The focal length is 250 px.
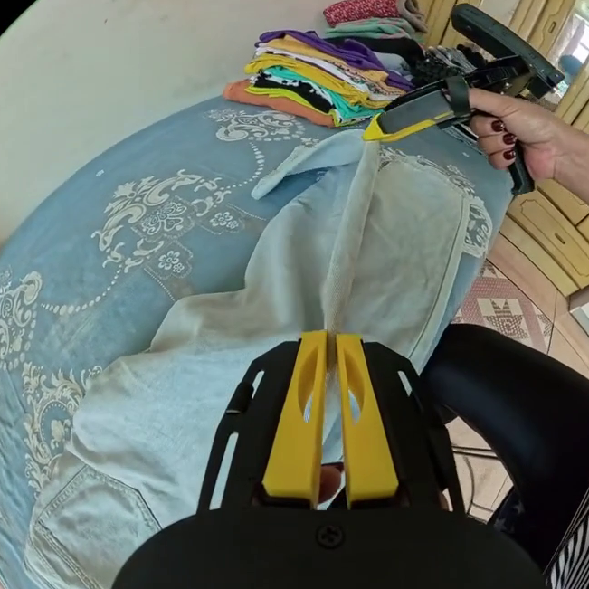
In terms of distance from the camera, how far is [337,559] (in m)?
0.032

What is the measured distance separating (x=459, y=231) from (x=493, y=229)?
17.8 cm

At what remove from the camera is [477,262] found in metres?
0.499

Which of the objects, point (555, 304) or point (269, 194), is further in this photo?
point (555, 304)

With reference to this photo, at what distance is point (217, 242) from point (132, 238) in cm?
21.6

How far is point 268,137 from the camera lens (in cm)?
72.6

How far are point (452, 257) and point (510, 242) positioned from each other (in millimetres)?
1724

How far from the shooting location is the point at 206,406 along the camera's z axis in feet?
1.048

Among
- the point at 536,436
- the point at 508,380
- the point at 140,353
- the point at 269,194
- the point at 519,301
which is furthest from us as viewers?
the point at 519,301

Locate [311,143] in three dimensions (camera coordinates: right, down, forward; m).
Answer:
(0.038, -0.458, 0.711)

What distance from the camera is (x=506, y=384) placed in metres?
0.275

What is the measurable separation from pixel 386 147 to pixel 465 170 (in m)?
0.303

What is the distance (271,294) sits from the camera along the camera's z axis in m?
0.402

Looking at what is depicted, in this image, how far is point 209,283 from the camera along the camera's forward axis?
455 mm

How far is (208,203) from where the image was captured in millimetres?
568

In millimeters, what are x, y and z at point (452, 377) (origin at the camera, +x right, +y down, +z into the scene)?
(260, 129, 348)

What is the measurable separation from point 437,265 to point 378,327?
0.206 meters

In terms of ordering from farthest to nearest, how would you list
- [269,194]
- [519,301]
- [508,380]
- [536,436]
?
1. [519,301]
2. [269,194]
3. [508,380]
4. [536,436]

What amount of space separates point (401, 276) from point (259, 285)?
0.251 metres

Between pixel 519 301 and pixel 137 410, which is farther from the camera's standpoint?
pixel 519 301

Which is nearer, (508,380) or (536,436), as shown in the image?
(536,436)

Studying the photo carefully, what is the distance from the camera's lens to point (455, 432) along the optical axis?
84.1cm

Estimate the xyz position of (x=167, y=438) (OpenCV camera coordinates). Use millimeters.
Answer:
(-188, 192, 301)
